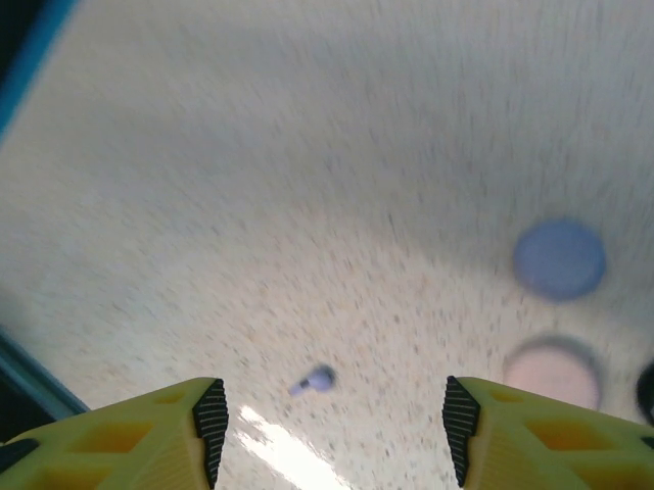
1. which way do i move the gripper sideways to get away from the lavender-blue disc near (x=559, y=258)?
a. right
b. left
b
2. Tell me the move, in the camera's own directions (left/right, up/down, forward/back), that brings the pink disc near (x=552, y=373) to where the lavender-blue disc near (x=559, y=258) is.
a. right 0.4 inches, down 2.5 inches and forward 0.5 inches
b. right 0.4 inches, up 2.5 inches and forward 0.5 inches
b
